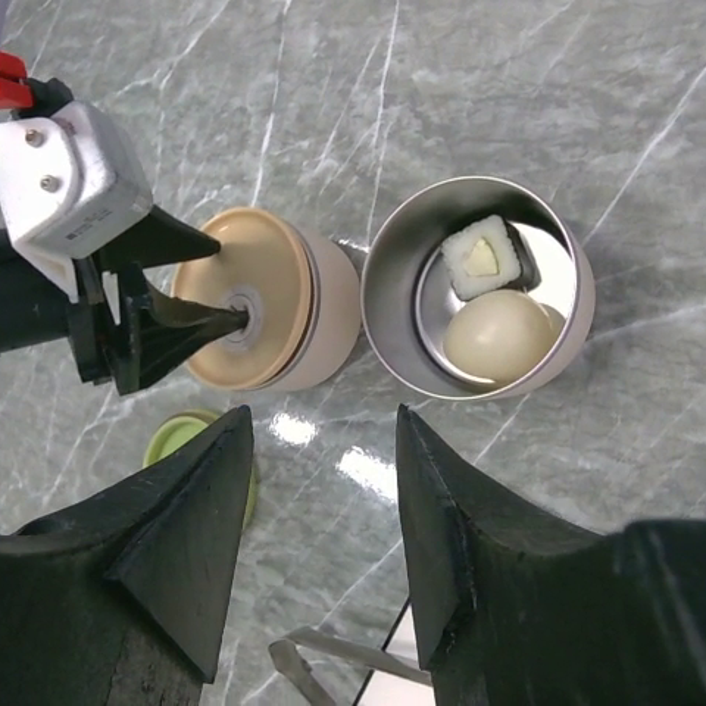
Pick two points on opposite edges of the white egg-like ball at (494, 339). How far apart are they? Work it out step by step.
Physical span: about 5.2 cm
Endpoints: (463, 371), (533, 301)
Span in the image = sqrt((533 - 463)^2 + (371 - 301)^2) = 99 px
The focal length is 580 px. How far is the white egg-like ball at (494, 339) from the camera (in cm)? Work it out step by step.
Depth = focal length * physical span / span in the image = 580 * 5.2 / 99 = 30.5 cm
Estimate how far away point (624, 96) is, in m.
0.317
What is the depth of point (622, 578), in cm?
3.5
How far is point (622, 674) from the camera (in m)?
0.035
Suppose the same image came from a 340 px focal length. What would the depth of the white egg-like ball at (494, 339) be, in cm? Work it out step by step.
Depth = focal length * physical span / span in the image = 340 * 5.2 / 99 = 17.9 cm
